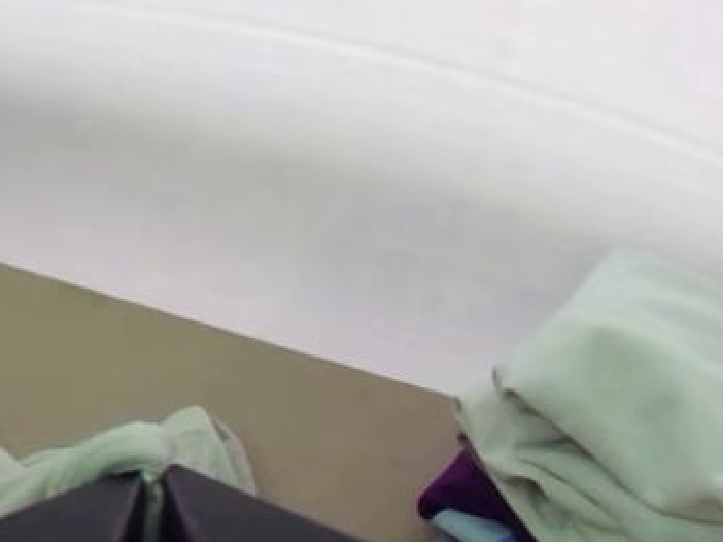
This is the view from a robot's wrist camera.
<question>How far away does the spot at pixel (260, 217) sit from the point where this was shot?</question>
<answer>Roughly 53.8 centimeters.</answer>
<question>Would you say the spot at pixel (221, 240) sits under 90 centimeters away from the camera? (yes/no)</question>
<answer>Yes.</answer>
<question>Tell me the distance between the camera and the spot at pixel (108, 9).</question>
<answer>Roughly 47.0 centimeters.</answer>
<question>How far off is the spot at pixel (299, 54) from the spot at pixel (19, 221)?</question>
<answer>Roughly 29.1 centimeters.</answer>
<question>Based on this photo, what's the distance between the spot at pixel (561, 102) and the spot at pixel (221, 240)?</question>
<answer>Roughly 28.1 centimeters.</answer>
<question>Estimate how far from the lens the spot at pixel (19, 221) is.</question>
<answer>Roughly 56.4 centimeters.</answer>
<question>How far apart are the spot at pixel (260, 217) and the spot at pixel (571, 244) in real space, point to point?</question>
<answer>Roughly 23.9 centimeters.</answer>
